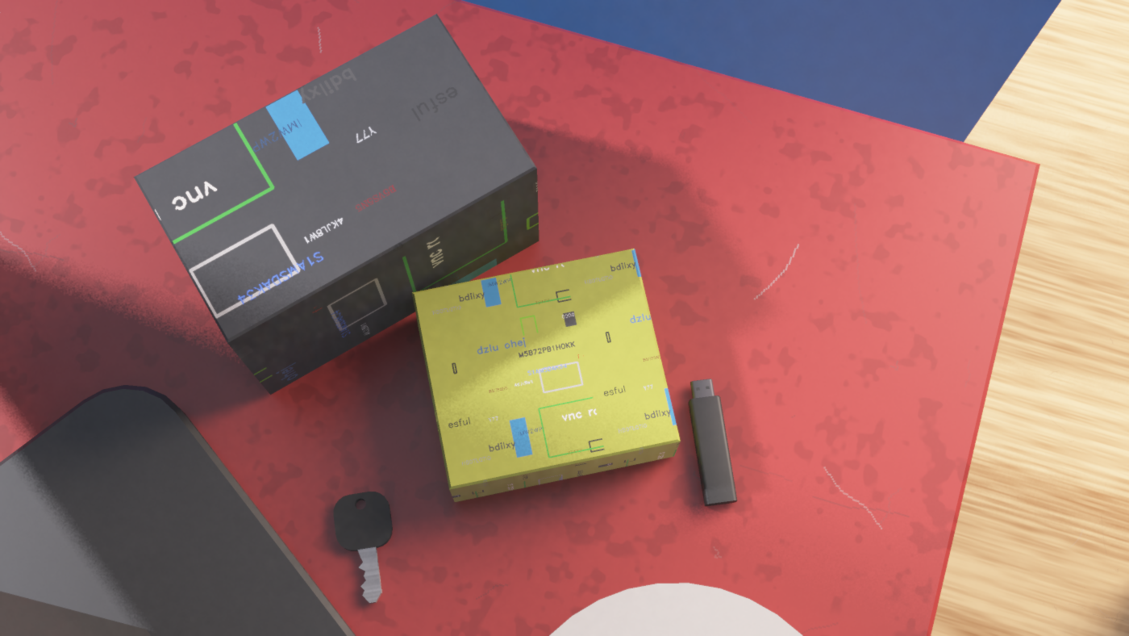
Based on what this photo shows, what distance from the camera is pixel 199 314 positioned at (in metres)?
0.545

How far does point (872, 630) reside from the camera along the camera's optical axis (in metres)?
0.515

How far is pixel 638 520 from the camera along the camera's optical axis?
525 millimetres

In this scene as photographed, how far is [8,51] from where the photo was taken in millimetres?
575

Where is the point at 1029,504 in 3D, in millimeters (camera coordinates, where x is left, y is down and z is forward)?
(-385, 154, 1195)

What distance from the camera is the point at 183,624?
504mm

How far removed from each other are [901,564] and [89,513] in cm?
29.1

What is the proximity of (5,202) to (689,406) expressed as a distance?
0.900 feet

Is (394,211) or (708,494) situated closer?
(394,211)

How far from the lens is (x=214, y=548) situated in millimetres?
511

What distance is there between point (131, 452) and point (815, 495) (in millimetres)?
248

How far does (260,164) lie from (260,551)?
137 mm

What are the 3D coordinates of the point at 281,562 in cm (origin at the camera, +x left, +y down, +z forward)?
(10.0, 8.6, 51.0)

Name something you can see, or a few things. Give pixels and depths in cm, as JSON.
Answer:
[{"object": "box", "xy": [545, 374], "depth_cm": 50.9}]

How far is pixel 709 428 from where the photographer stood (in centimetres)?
52.8

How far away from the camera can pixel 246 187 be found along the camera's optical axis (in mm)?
479

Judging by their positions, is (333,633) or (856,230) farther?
(856,230)
